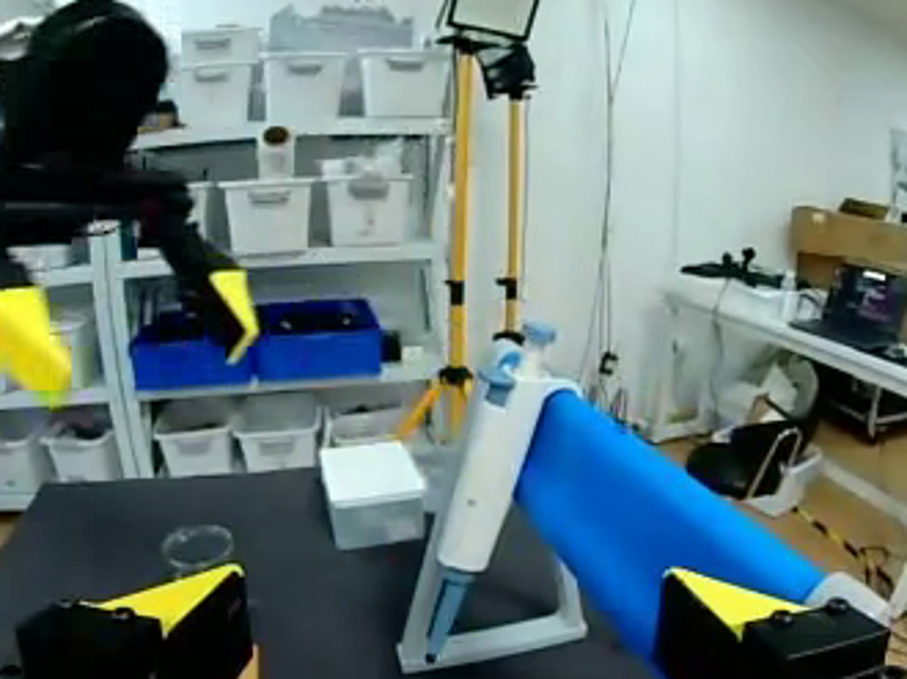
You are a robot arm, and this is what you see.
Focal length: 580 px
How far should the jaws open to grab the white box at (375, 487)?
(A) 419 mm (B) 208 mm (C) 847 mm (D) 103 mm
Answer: D
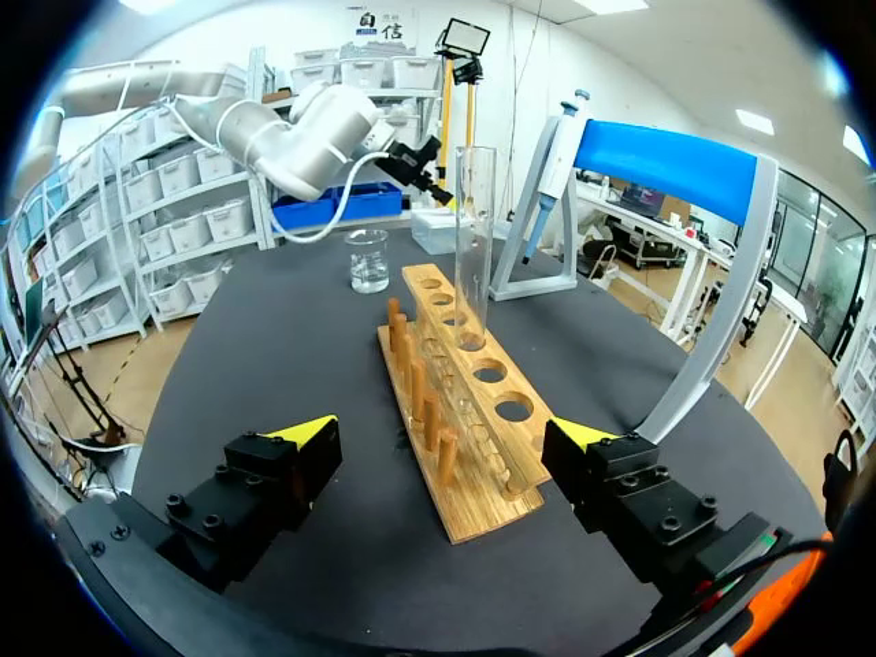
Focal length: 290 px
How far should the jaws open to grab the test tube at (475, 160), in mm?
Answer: 19 mm
